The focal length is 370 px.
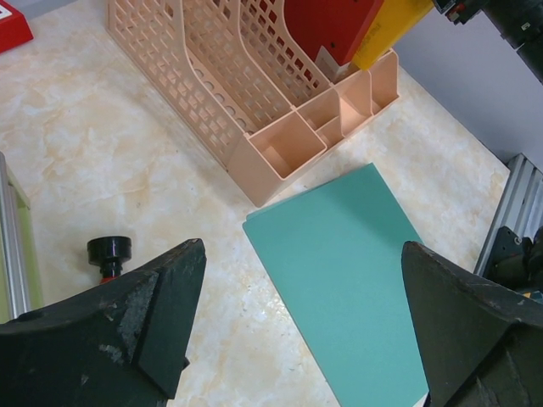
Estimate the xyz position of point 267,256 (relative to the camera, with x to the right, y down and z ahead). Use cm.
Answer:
(-0.4, 6.7, 46.7)

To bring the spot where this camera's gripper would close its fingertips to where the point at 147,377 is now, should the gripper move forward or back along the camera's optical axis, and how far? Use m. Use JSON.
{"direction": "back", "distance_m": 0.050}

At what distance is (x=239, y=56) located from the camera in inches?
18.61

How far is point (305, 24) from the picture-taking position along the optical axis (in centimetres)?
50.3

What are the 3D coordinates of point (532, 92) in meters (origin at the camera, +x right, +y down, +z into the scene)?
(0.500, -0.213, 0.659)

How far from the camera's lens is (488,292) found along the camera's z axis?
0.09 metres

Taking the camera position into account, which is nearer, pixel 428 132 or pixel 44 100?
pixel 44 100

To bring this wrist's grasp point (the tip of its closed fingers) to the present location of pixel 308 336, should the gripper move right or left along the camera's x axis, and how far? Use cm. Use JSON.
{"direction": "right", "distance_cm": 3.4}

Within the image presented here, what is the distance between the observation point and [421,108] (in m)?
0.69

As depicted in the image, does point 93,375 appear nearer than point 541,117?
Yes

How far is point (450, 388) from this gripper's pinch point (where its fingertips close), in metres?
0.07

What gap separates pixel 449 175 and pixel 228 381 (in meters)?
0.50

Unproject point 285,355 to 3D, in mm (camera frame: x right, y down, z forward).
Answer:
(17, 179, 429)

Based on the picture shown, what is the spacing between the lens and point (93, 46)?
0.50m

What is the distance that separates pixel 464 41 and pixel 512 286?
1.513 ft

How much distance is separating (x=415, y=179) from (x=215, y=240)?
1.185 ft

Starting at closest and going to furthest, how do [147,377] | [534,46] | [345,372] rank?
[147,377]
[534,46]
[345,372]

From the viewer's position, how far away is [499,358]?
2.78 inches

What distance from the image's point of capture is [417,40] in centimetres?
72.8

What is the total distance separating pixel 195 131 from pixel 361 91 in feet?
0.84

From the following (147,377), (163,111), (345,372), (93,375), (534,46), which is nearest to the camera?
(93,375)

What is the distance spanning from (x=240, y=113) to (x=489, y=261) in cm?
47.3

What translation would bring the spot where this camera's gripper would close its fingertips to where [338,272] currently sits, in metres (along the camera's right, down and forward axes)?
(0.078, 0.074, 0.341)

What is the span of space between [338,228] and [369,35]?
0.858 feet

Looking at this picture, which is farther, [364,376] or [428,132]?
[428,132]

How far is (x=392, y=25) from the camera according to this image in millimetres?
439

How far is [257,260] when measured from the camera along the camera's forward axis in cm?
46.1
